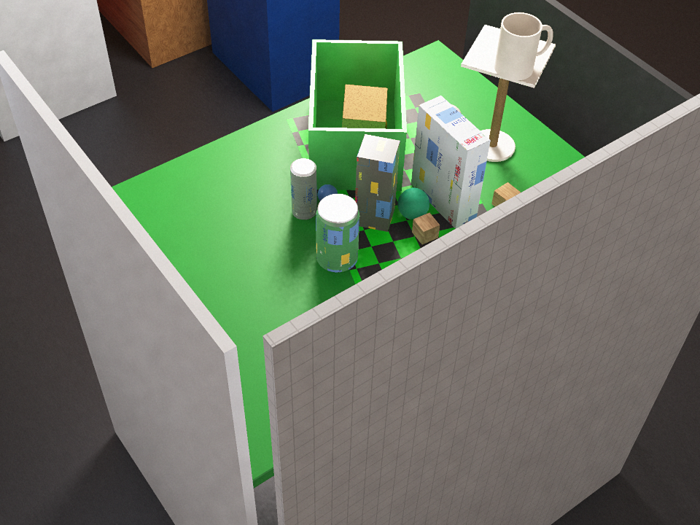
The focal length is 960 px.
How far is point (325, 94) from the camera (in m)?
2.244
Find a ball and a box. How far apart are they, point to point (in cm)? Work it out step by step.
Ball: pixel (413, 203), depth: about 197.1 cm
Box: pixel (449, 160), depth: about 190.8 cm
Offset in the image plane: about 10.6 cm
Depth offset = 197.1 - 190.8 = 6.3 cm
Distance = sqrt(offset in the image plane^2 + depth offset^2) = sqrt(10.6^2 + 6.3^2) = 12.3 cm
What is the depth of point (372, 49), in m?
2.146
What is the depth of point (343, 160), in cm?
200.6
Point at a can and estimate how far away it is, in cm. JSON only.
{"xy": [303, 189], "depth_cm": 193.8}
